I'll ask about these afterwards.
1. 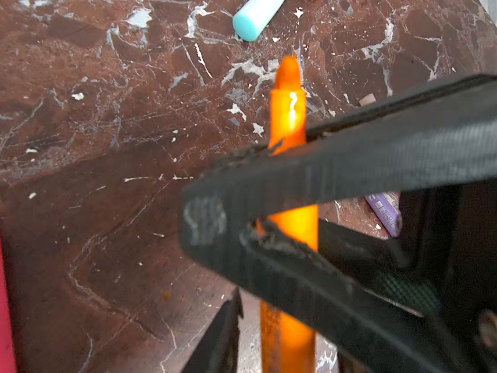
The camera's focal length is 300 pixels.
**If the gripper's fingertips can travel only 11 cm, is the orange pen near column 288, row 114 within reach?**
Yes

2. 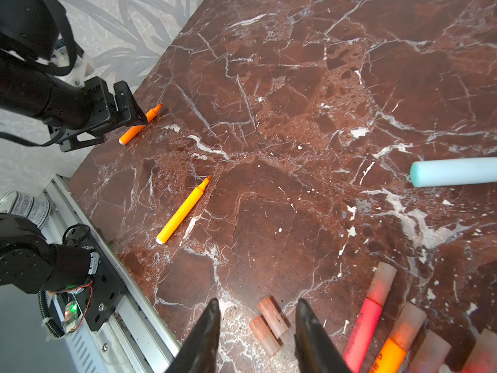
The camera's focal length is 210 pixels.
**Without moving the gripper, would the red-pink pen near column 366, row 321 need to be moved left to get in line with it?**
Yes

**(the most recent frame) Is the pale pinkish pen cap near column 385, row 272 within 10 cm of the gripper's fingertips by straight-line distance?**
No

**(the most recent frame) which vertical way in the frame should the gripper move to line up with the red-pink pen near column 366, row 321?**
down

